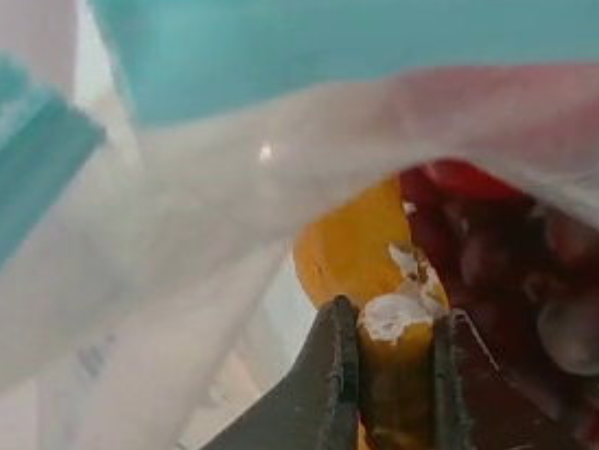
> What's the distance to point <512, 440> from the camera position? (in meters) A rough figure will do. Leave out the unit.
0.09
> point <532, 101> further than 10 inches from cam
nope
